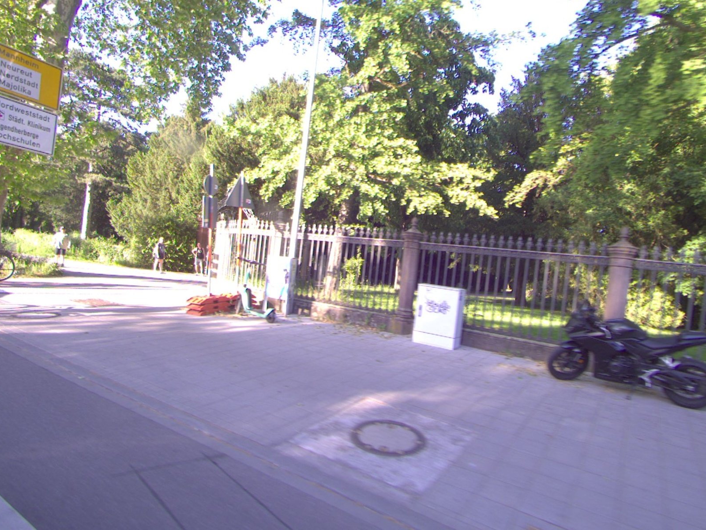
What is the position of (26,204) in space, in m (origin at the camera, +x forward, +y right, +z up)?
(14.01, -9.98, 1.77)

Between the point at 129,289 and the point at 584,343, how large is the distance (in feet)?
38.2

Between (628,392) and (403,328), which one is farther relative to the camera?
(403,328)

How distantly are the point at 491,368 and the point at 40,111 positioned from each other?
1211cm

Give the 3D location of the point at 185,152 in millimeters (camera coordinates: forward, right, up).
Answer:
(45181, -16746, 10861)

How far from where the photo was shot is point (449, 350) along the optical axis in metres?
7.43

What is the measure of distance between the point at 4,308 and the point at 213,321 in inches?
148

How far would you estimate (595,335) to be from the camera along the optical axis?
5.49 metres

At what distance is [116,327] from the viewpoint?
7591 mm

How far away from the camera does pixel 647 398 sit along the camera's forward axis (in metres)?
5.54

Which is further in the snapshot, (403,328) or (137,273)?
(137,273)

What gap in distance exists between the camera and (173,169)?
44.5 m

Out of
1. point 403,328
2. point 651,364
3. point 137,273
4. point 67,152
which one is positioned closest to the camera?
point 651,364

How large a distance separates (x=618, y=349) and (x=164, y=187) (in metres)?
42.7

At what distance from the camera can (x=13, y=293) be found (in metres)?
10.3

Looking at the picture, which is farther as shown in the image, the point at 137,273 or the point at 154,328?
the point at 137,273

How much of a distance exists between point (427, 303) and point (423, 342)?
2.18 ft

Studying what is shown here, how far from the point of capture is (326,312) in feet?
31.7

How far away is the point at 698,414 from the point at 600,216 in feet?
47.1

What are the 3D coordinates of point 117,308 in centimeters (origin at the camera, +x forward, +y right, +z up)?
(941, -491, -88)

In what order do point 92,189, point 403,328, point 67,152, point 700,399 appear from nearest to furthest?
point 700,399, point 403,328, point 67,152, point 92,189

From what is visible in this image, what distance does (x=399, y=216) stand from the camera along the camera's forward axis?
25581mm

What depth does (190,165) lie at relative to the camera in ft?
131
